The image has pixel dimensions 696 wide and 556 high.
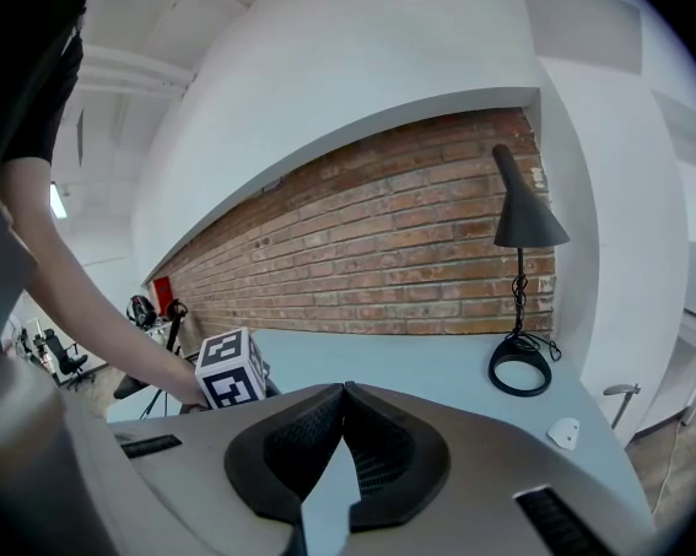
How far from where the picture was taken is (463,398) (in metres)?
0.283

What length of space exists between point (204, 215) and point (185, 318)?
148.0 centimetres

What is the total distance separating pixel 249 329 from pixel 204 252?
667mm

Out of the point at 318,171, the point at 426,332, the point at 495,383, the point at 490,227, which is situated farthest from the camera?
the point at 318,171

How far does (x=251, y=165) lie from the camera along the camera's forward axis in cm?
61.1

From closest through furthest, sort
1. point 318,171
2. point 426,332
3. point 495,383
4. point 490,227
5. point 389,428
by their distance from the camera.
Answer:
point 389,428 → point 495,383 → point 490,227 → point 426,332 → point 318,171

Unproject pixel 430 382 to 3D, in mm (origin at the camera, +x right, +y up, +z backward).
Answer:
(184, -228, -355)

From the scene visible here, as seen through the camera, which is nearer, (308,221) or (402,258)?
(402,258)

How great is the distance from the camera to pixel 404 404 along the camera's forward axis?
75mm

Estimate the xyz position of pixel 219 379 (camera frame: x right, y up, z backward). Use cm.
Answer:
(-14.0, -10.8, -15.8)

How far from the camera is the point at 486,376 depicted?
12.59 inches

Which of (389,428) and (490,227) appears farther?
(490,227)

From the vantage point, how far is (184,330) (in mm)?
1723

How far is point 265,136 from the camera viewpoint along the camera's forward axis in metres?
0.558

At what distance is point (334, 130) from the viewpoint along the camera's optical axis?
0.455 meters

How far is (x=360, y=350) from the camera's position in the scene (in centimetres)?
56.7

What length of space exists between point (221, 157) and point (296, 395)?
3.388 feet

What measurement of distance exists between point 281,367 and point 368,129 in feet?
2.516

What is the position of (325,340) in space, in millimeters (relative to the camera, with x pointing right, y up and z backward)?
(-85, -241, -687)

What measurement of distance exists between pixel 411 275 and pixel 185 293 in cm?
199.2

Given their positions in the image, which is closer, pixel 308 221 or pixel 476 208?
pixel 476 208

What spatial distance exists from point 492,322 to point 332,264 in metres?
0.573

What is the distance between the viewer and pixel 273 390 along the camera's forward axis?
0.270 m
